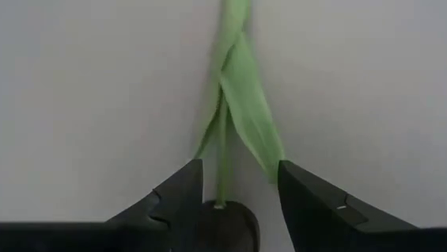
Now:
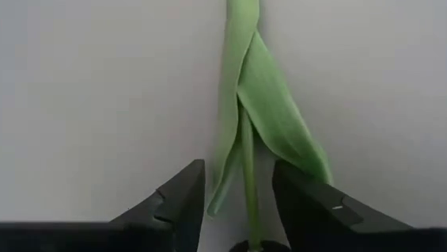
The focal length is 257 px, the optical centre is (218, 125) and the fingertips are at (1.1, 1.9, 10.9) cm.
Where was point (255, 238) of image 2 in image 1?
[221, 196]
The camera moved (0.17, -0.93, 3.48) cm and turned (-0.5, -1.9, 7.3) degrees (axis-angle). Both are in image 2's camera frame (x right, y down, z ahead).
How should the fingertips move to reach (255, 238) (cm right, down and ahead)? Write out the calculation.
In image 1: (221, 196)
Lens distortion: small
Corrected for the turn = (221, 196) rotated by (0.5, 1.9, -7.3) degrees = (238, 192)
Disparity in y = 192 - 238 = -46 px
Pixels from centre = 192 - 125 = 67 px
Depth = (focal length × move down - pixels from centre × move ahead) / disparity = (257 × (-0.93) - 67 × 3.48) / (-46) = (-239.01 - 233.16) / (-46) = -472.17 / (-46) = 10.3 cm
Right of the camera = (x - centre x) × depth / focal length = (255 - 218) × 10.3 / 257 = 1.5 cm
Down from the camera = (y - centre y) × depth / focal length = (238 - 125) × 10.3 / 257 = 4.5 cm
Offset = (right, down, depth) - fingertips = (1.5, 4.5, 10.3) - (1.1, 1.9, 10.9) = (0.4, 2.6, -0.6) cm
Between the fingers? no
